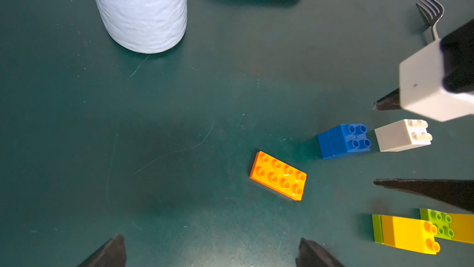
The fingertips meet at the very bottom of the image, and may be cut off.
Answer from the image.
1. If we only count the gripper's forward direction, how far is the green brick seen at column 377, row 220 from the fingertips? [centimetres] Reply in plain English.
Still 9.9 cm.
2. Sideways move to line up with the orange plate seen at column 271, row 172, please. [centimetres] Reply in plain English.
6.9 cm right, approximately.
3. gripper to the green brick seen at column 377, row 220: go left or go right? Reply in plain English.
Right, judging by the image.
